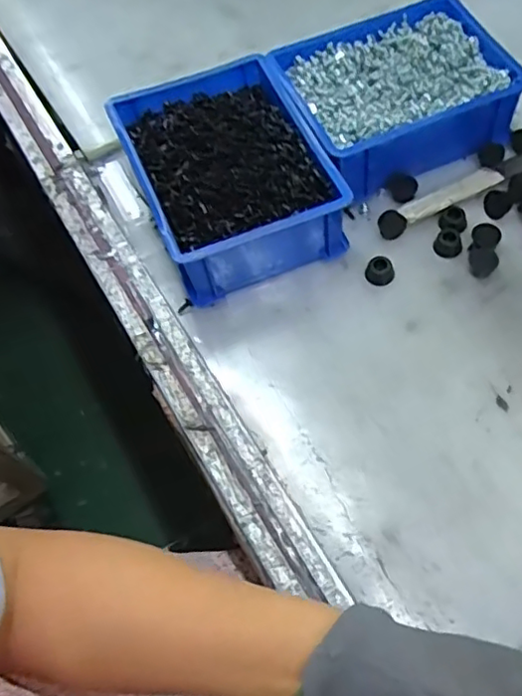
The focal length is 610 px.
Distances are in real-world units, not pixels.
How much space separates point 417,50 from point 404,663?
21.15 inches

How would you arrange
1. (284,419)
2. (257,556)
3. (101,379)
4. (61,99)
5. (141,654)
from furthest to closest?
(101,379) > (61,99) > (284,419) > (257,556) > (141,654)

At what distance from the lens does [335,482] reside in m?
0.43

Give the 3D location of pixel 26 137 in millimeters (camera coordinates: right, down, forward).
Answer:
(-222, -200, 653)

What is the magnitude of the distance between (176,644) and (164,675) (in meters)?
0.02

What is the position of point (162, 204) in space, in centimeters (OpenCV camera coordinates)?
(-7.4, -11.0, 50.9)

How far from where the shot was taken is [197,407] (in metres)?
0.47

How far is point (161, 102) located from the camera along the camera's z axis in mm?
585

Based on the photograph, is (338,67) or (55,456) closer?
(338,67)

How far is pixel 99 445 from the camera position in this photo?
145.7 cm

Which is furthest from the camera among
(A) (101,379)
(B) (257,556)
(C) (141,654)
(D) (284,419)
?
(A) (101,379)

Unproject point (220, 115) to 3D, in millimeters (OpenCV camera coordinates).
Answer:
(-31, -195, 552)

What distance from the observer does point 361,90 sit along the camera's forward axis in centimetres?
57.3

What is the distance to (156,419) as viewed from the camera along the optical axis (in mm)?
1433

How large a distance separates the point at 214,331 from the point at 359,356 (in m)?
0.12

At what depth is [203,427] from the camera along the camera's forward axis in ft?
1.52

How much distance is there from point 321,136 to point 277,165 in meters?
0.04

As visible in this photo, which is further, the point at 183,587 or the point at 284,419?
the point at 284,419

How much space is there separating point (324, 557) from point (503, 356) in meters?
0.21

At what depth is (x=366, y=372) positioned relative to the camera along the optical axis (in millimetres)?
475

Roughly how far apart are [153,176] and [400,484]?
1.044 ft

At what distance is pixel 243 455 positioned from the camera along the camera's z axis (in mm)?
447
